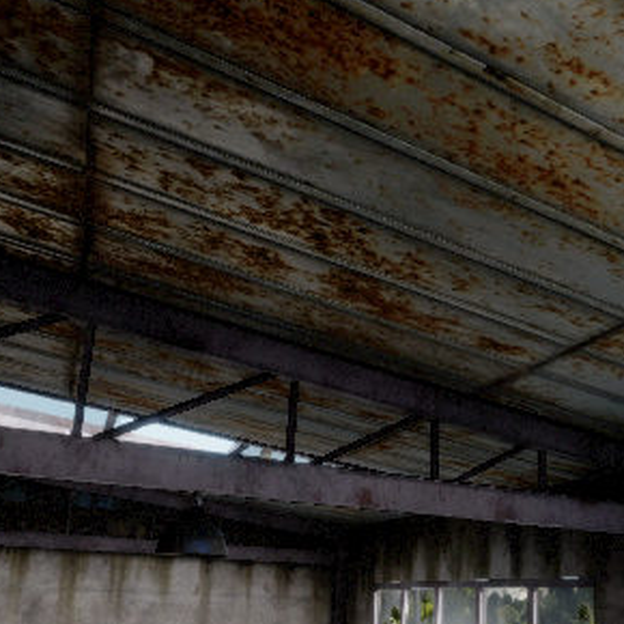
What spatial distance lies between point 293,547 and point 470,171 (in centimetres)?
1041

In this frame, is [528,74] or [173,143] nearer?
[528,74]

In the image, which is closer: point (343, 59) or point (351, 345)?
point (343, 59)

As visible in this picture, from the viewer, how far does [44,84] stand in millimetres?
2933

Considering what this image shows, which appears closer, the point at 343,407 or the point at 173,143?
the point at 173,143

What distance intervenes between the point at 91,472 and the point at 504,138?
2866 mm

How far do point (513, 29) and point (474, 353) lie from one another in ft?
8.01

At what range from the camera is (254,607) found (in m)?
11.4

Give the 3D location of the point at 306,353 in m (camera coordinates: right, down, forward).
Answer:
(-0.02, 0.31, 4.73)

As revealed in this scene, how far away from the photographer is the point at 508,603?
1512 inches

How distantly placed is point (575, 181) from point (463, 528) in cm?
678

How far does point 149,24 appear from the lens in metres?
2.55

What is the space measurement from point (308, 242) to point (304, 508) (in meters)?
8.27

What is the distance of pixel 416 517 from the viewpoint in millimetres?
9903

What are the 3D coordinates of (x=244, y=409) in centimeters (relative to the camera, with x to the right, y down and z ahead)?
(-59, 93, 637)

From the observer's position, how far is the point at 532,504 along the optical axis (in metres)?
4.87

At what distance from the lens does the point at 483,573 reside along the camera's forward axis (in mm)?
7891

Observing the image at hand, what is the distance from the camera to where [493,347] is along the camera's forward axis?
4.22m

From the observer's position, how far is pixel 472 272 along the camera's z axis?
3487 mm

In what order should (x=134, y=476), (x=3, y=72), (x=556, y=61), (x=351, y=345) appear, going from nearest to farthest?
(x=556, y=61)
(x=3, y=72)
(x=134, y=476)
(x=351, y=345)

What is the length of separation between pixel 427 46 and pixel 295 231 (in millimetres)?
1292

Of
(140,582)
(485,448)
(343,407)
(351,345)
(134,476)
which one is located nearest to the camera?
(134,476)

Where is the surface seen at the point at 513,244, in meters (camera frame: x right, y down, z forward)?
(0.94, -0.29, 3.20)
